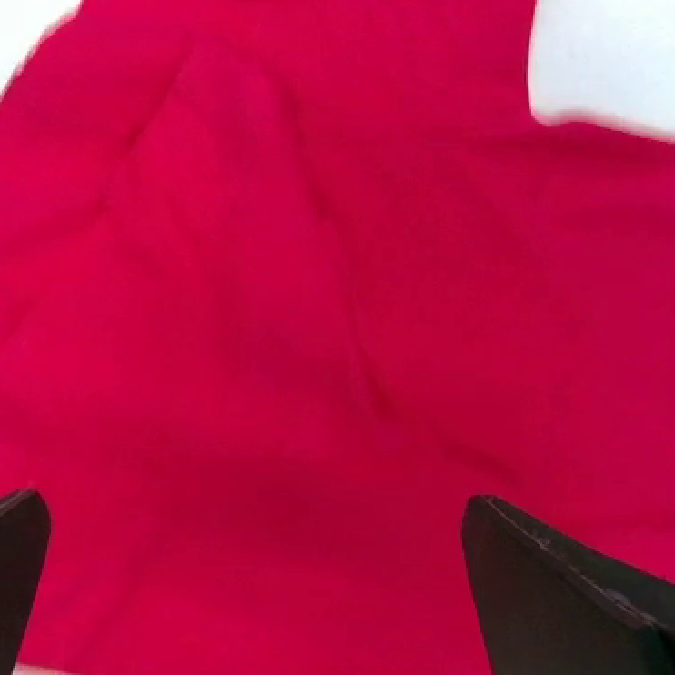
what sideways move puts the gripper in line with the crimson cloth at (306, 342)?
right by 0.016m
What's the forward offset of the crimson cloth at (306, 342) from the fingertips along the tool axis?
approximately 0.150m
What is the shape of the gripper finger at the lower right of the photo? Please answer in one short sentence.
It tapers upward to a narrow, rounded tip.
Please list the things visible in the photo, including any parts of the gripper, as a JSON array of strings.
["cloth", "gripper fingers", "background surface"]
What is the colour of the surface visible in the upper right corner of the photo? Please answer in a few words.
White or very pale grey
